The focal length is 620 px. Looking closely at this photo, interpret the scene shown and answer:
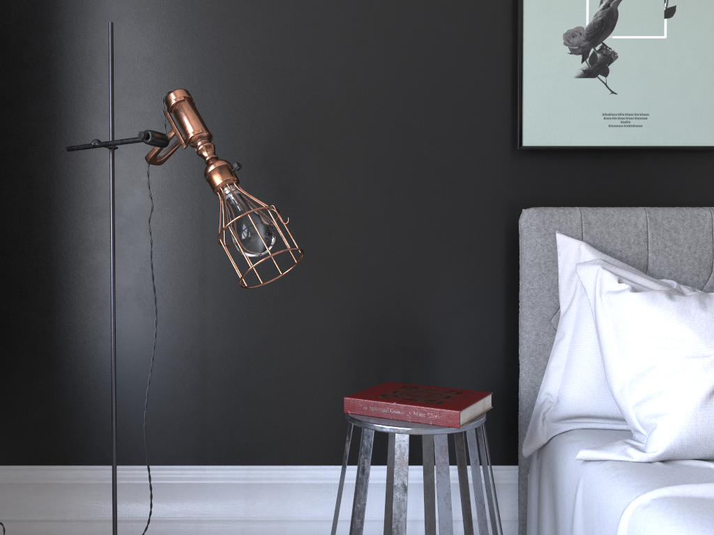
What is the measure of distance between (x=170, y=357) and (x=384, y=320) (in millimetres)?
826

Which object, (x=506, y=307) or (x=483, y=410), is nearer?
(x=483, y=410)

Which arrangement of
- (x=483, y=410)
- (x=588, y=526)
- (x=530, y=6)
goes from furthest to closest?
(x=530, y=6), (x=483, y=410), (x=588, y=526)

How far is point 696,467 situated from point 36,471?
223 centimetres

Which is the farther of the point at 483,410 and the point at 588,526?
the point at 483,410

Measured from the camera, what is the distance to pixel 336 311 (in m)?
2.35

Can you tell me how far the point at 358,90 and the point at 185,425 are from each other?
143 centimetres

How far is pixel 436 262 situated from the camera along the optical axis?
234 cm

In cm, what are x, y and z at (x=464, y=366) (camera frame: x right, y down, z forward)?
(41, 33, 235)

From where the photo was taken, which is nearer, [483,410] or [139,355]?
[483,410]

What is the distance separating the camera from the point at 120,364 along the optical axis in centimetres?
235

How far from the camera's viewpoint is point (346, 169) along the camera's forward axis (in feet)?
7.66

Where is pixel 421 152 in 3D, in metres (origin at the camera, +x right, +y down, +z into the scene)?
(0.24, -0.48, 2.33)

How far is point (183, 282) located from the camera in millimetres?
2345

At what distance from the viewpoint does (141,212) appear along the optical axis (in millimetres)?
2339

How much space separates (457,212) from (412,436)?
2.86ft

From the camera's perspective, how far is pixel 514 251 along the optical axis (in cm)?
234

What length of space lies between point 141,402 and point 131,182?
837 mm

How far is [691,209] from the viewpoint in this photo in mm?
2200

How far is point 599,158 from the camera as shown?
91.9 inches

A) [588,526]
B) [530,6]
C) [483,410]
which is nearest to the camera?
[588,526]

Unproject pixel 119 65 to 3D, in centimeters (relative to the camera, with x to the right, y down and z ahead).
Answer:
(-89, -81, 233)

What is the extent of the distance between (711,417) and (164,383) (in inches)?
71.2
